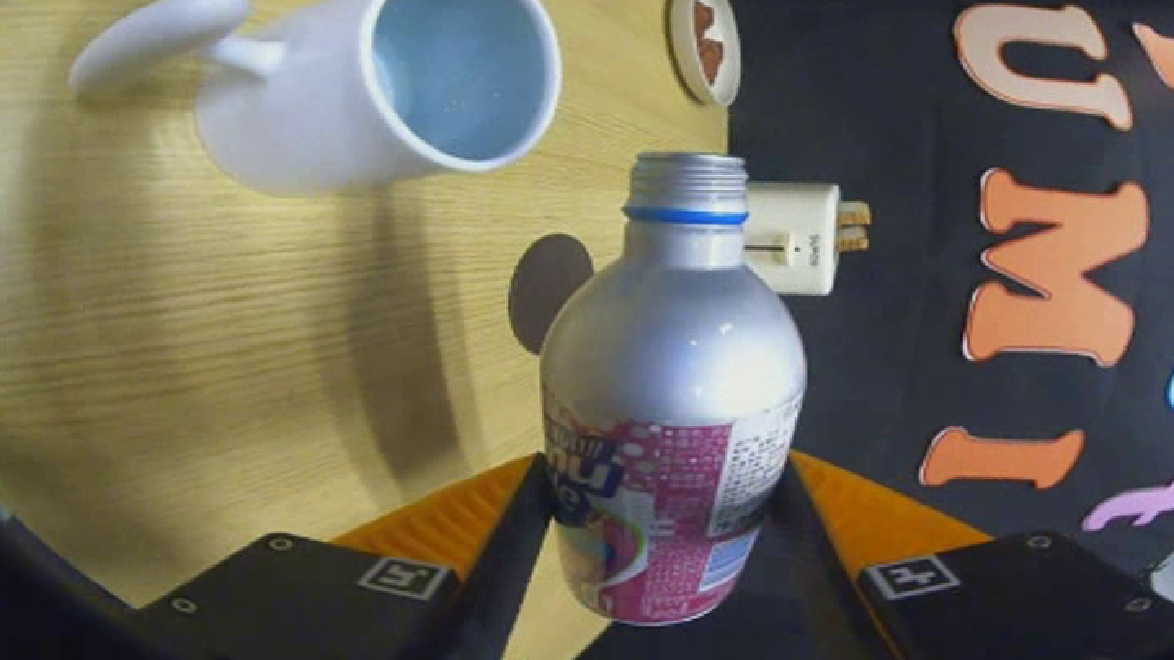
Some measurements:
Prompt: In the real world, how wide is the silver bottle? Tell me briefly.
Response: Around 6.2 cm across.

Prompt: At what distance from the camera does the white cup appear? Answer in a sentence.
Response: That's 10.2 cm.

